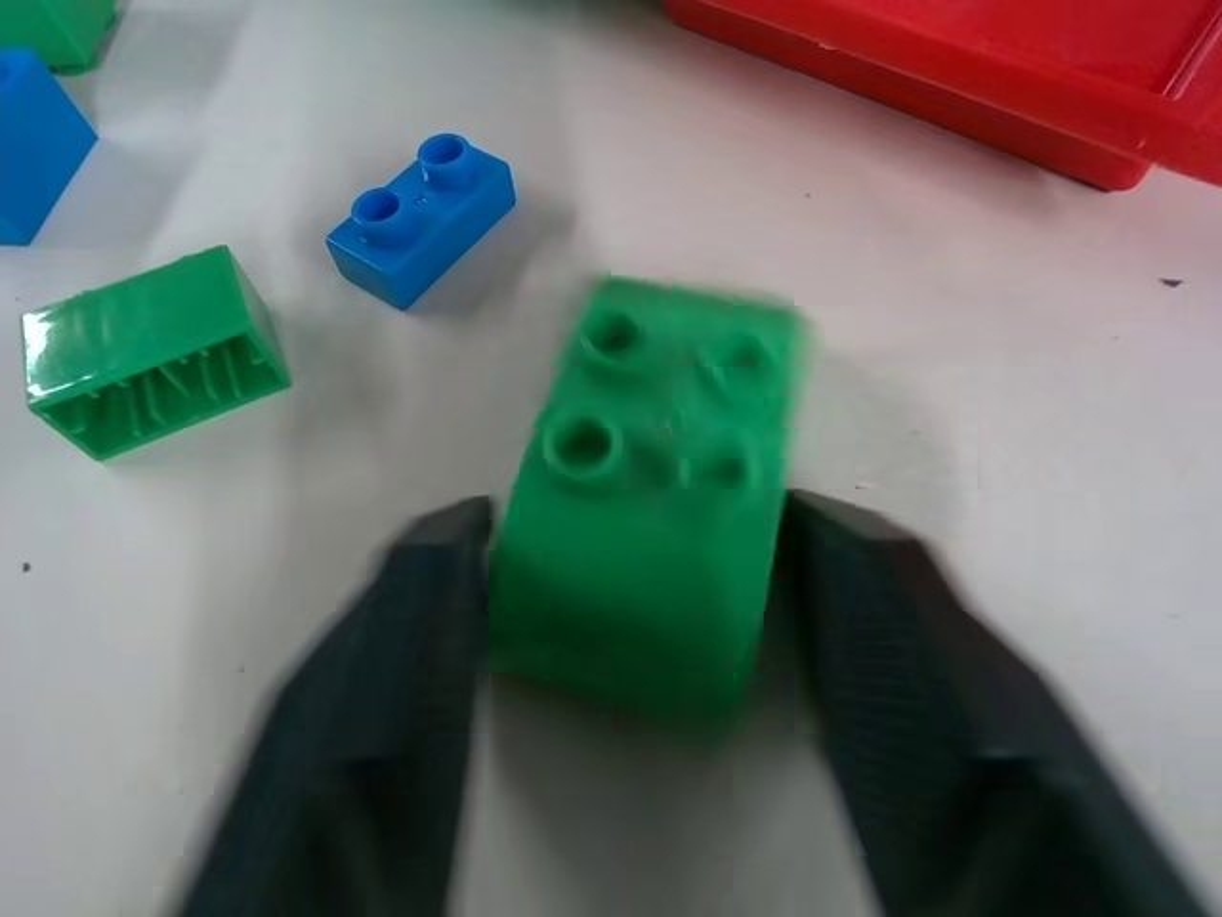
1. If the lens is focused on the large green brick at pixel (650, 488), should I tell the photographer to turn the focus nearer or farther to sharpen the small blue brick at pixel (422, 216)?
farther
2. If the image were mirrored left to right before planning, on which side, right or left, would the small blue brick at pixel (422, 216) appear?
right
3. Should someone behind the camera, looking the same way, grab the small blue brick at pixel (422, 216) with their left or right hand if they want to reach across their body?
right
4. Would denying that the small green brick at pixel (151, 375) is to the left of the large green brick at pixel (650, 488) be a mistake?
yes
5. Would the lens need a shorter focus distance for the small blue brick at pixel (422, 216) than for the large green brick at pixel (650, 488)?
no
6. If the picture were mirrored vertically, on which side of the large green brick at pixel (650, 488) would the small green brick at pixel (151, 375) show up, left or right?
left
